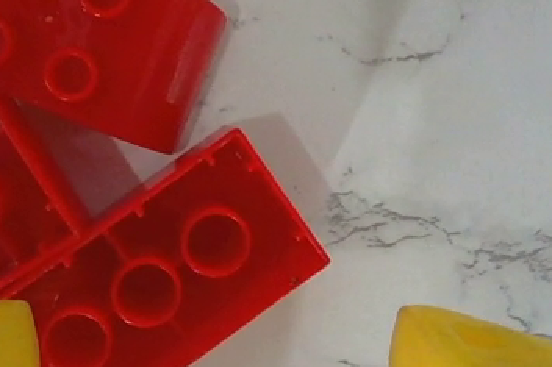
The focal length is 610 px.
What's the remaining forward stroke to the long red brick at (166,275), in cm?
2.0

